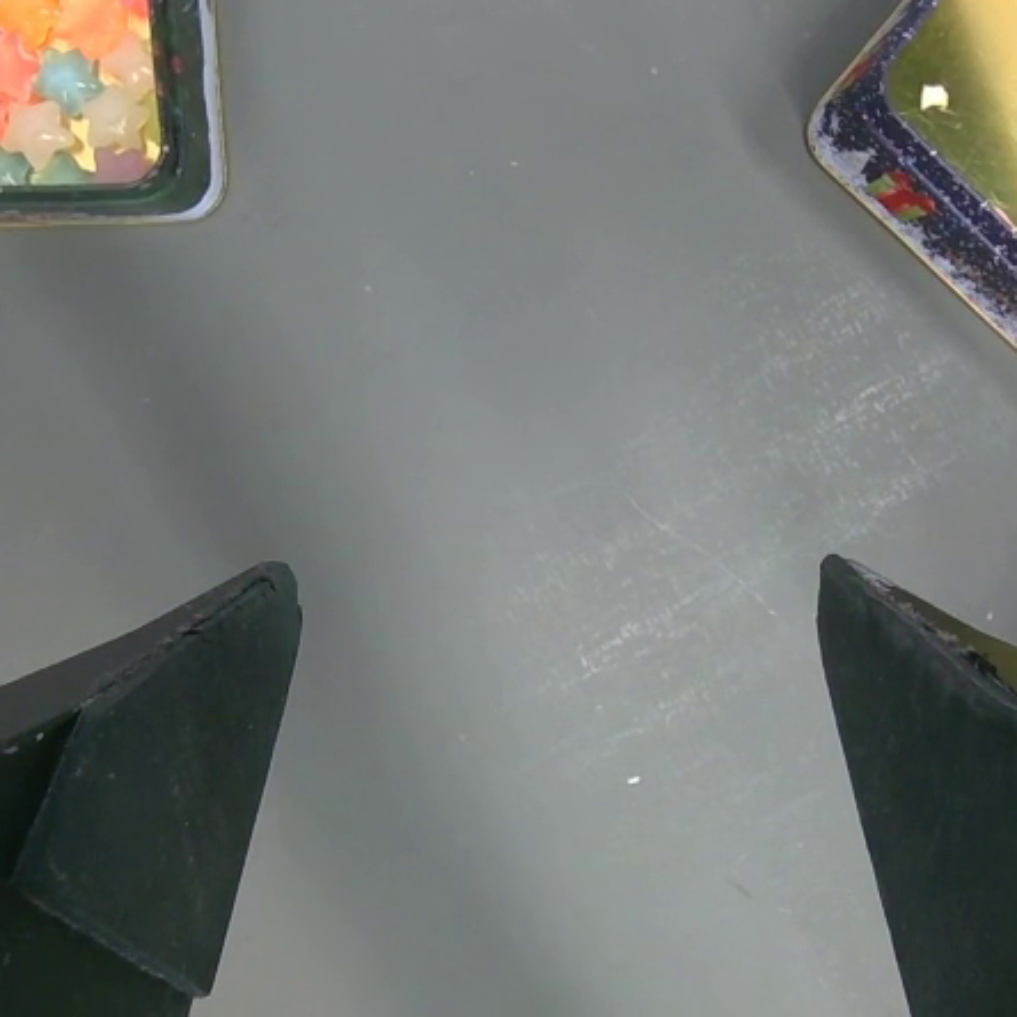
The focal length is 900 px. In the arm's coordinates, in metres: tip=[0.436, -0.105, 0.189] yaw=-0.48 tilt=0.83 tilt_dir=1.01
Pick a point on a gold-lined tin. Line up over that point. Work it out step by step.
Gold-lined tin: at (995, 170)
Where the gripper would land: (520, 500)
Error right in the picture ≈ 0.170 m
Error up in the picture ≈ 0.115 m
Picture right, in the arm's axes = (cos(yaw), sin(yaw)) = (cos(-0.48), sin(-0.48)) = (0.887, -0.462)
Picture up, in the arm's axes = (-sin(yaw), cos(yaw)) = (0.462, 0.887)
Move = error right · picture right + error up · picture up = 0.170 · (0.887, -0.462) + 0.115 · (0.462, 0.887) = (0.204, 0.023) m
Target = tip + move = (0.436, -0.105) + (0.204, 0.023) = (0.640, -0.082) m
Length of the move = √(0.204² + 0.023²) = 0.205 m
Lined up to begin with (within 0.02 m)? 0.205 ≥ 0.02, so no
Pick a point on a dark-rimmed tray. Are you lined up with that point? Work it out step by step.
Dark-rimmed tray: at (188, 79)
Where the gripper would land: (520, 500)
Error right in the picture ≈ -0.097 m
Error up in the picture ≈ 0.131 m
Picture right, in the arm's axes = (cos(yaw), sin(yaw)) = (cos(-0.48), sin(-0.48)) = (0.887, -0.462)
Picture up, in the arm's axes = (-sin(yaw), cos(yaw)) = (0.462, 0.887)
Move = error right · picture right + error up · picture up = -0.097 · (0.887, -0.462) + 0.131 · (0.462, 0.887) = (-0.026, 0.161) m
Target = tip + move = (0.436, -0.105) + (-0.026, 0.161) = (0.410, 0.056) m
Length of the move = √((-0.026)² + 0.161²) = 0.163 m
Lined up (within 0.02 m)? 0.163 ≥ 0.02, so no
